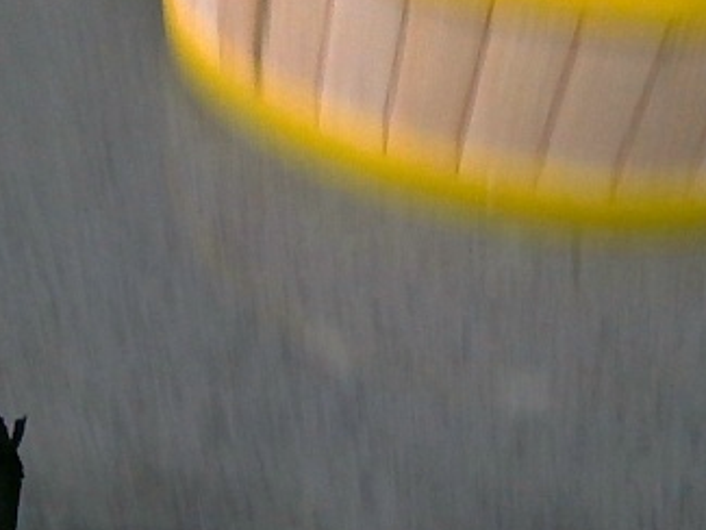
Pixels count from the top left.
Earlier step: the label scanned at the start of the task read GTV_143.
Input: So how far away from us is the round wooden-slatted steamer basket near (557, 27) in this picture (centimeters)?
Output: 17.4 cm
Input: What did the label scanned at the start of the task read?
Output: The label read GTV_143.
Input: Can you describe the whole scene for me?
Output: The view is blurry and shows a plain grey surface. At the top right is part of a rounded object with pale pinkish-tan strips separated by dark lines and a bright yellow rim. A small dark shape pokes in at the lower left edge.
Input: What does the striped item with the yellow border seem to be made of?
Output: Possibly wood or bamboo strips
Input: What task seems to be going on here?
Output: The camera seems to be moving over a grey surface near a rounded object, but the exact task isn't clear.
